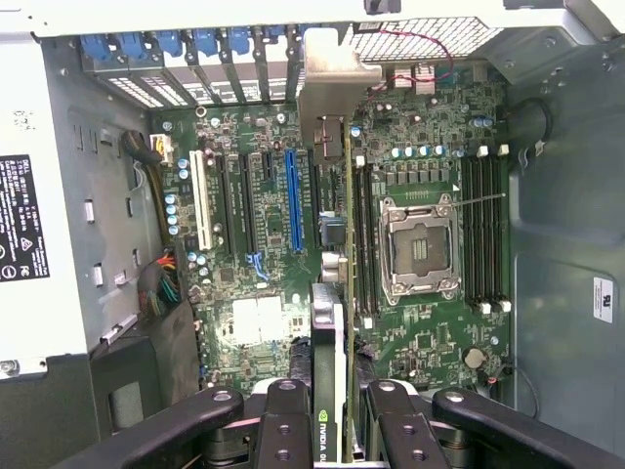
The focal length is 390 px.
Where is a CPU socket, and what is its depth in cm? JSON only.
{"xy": [420, 258], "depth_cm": 36.6}
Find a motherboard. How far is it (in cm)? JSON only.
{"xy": [257, 212], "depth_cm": 35.1}
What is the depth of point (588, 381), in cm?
28.5
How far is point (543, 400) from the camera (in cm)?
34.4
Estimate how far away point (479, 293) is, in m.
0.375
